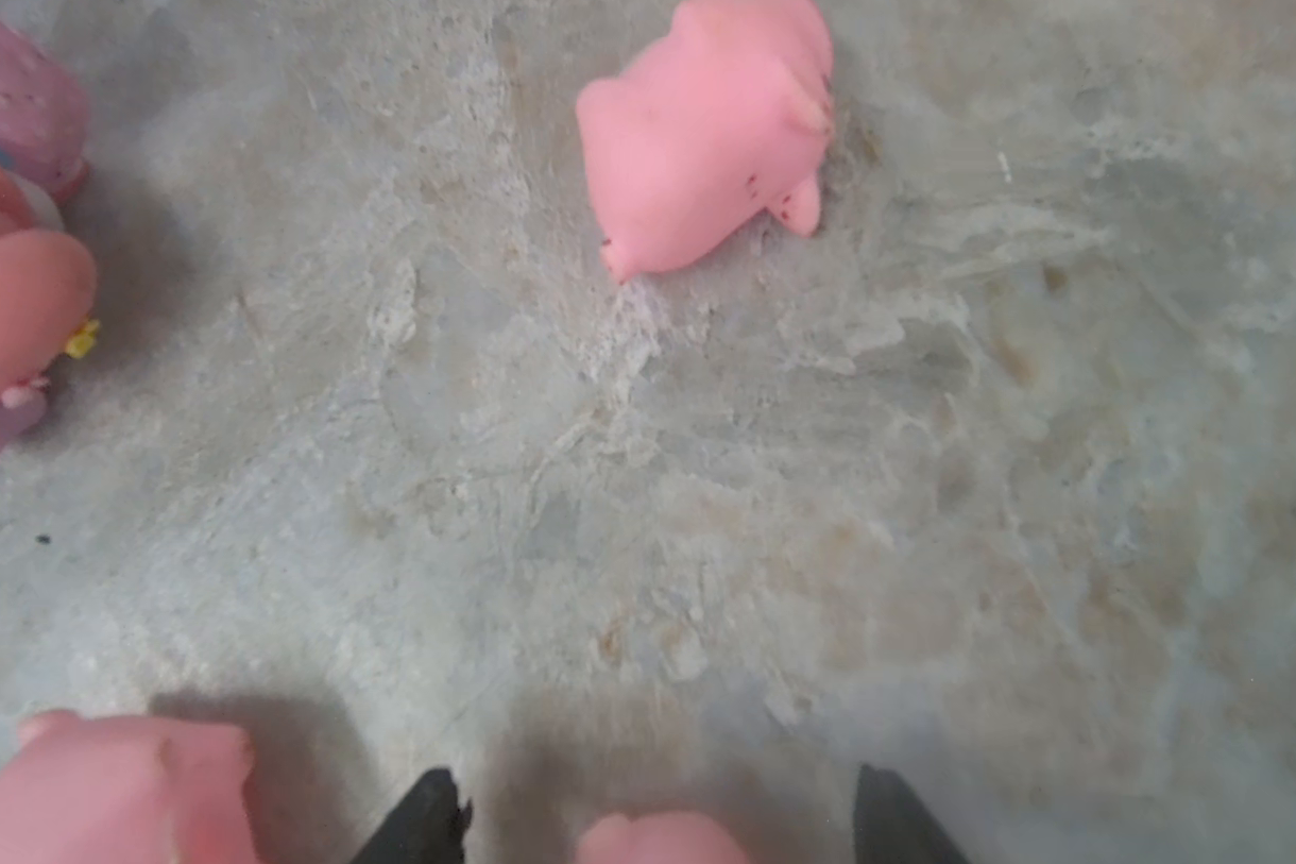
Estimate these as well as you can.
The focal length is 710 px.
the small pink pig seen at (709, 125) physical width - 4 centimeters
